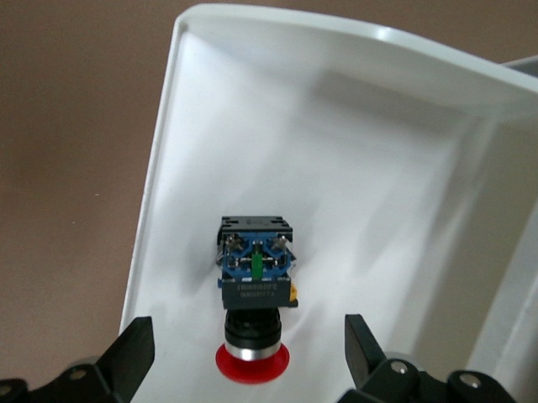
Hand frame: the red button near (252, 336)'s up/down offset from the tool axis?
0.7 cm down
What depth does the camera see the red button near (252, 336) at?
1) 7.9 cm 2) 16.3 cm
2
